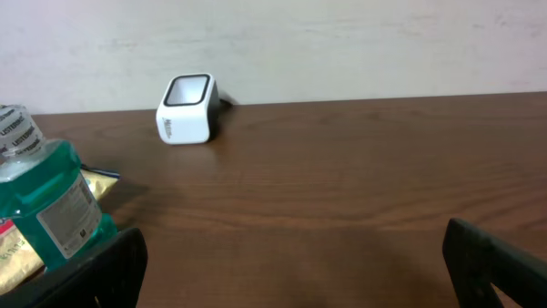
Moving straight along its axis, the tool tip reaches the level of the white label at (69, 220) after 14cm.
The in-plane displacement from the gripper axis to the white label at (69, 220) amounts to 20cm left and 10cm down.
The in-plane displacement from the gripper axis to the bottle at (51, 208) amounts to 20cm left and 8cm down.
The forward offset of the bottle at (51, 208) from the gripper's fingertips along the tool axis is 13cm.
